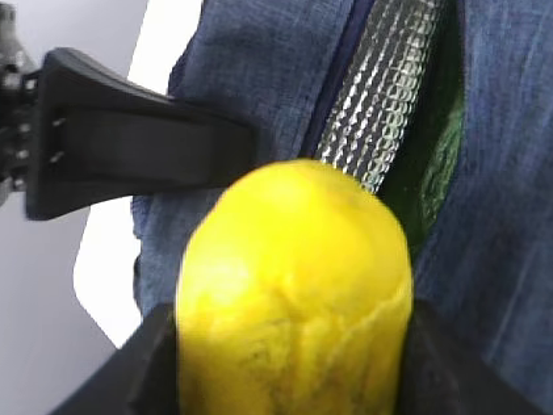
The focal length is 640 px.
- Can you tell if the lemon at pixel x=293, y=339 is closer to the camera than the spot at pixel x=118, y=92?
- Yes
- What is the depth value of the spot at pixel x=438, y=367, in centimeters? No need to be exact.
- The spot at pixel x=438, y=367 is at a depth of 9 cm.
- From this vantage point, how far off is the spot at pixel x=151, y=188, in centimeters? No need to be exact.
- The camera sees the spot at pixel x=151, y=188 at a depth of 20 cm.
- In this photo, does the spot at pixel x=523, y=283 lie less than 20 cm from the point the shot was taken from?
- Yes
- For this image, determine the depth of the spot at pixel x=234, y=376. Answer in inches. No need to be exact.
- From the viewpoint of this photo, the spot at pixel x=234, y=376 is 4 in away.
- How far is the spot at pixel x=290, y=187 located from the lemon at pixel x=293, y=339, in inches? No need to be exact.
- The distance separating the spot at pixel x=290, y=187 and the lemon at pixel x=293, y=339 is roughly 1 in.
